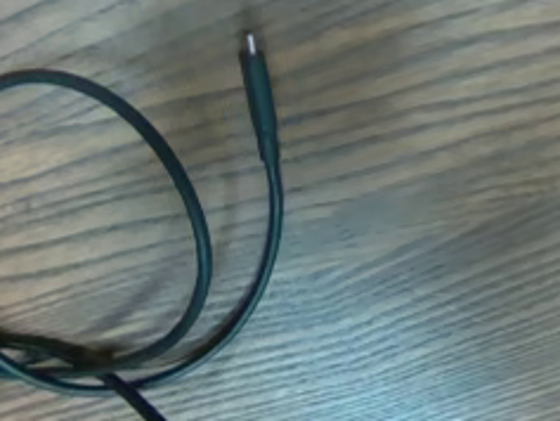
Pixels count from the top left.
Is point (178, 197) more than 33 centimeters from where the picture was taken? Yes or no?
No
Looking at this photo, what's the depth of point (112, 109), in centimetres? Roughly is fine. Number only.
24
In the actual world, point (112, 109) is how far from point (237, 235), in centimetres? Roughly is fine. Number only.
6
Tell me how far into the scene point (199, 46) sits, measured from the camera. (in centimetres) Roughly is fine. Number only.
23
